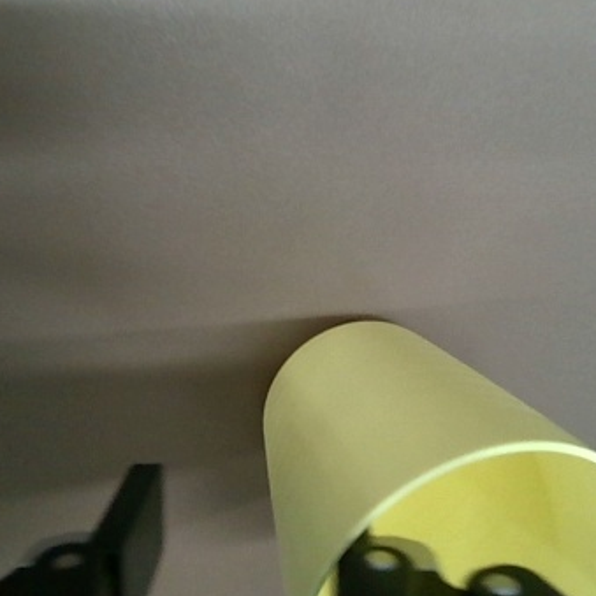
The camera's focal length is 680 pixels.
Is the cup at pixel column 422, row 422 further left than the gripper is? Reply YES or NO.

NO

